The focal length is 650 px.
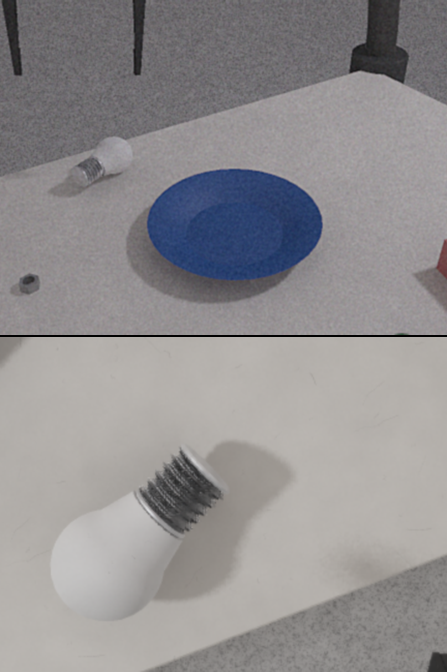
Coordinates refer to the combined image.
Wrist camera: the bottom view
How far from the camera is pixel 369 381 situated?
0.860 ft

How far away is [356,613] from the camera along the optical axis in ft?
3.561

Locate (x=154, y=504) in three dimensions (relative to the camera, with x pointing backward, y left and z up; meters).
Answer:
(-0.235, 0.025, 0.000)

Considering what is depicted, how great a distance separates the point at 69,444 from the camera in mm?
255

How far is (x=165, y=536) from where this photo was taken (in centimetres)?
23.4

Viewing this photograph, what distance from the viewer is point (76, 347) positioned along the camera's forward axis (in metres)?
0.246

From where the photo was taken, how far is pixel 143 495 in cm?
23.8

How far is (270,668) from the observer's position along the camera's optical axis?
1.096 m

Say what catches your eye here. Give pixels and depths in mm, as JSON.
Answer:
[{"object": "bulb", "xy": [133, 539], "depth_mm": 231}]

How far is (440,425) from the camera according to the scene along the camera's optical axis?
0.270m
